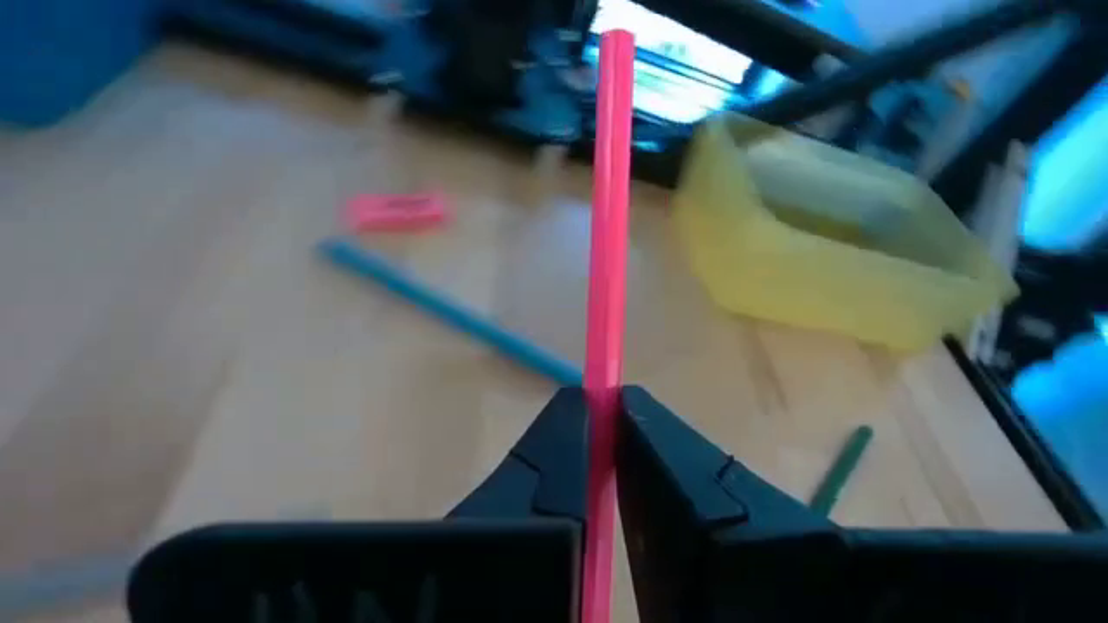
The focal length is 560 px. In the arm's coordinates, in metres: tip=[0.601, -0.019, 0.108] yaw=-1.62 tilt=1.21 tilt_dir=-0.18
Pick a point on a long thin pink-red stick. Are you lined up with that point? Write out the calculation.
Long thin pink-red stick: at (605, 260)
Going straight down, the gripper lands at: (488, 610)
Offset right in the picture ≈ -0.007 m (as if seen from straight overhead; perspective puts the point's pixel right of the landing spot)
Offset up in the picture ≈ 0.023 m
Picture right, in the arm's axes = (cos(yaw), sin(yaw)) = (cos(-1.62), sin(-1.62)) = (-0.049, -0.999)
Picture up, in the arm's axes = (-sin(yaw), cos(yaw)) = (0.999, -0.049)
Move = offset right · picture right + offset up · picture up = -0.007 · (-0.049, -0.999) + 0.023 · (0.999, -0.049) = (0.023, 0.006) m
Goal = tip + move = (0.601, -0.019) + (0.023, 0.006) = (0.624, -0.013) m
Distance to move = √(0.023² + 0.006²) = 0.024 m
Lined up (within 0.02 m)? 0.024 ≥ 0.02, so no
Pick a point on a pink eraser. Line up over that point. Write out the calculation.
Pink eraser: at (397, 211)
Going straight down, the gripper lands at: (488, 610)
Offset right in the picture ≈ -0.067 m
Offset up in the picture ≈ 0.175 m
Picture right, in the arm's axes = (cos(yaw), sin(yaw)) = (cos(-1.62), sin(-1.62)) = (-0.049, -0.999)
Picture up, in the arm's axes = (-sin(yaw), cos(yaw)) = (0.999, -0.049)
Move = offset right · picture right + offset up · picture up = -0.067 · (-0.049, -0.999) + 0.175 · (0.999, -0.049) = (0.178, 0.058) m
Goal = tip + move = (0.601, -0.019) + (0.178, 0.058) = (0.779, 0.039) m
Distance to move = √(0.178² + 0.058²) = 0.187 m
Lined up before moving (within 0.02 m)? 0.187 ≥ 0.02, so no
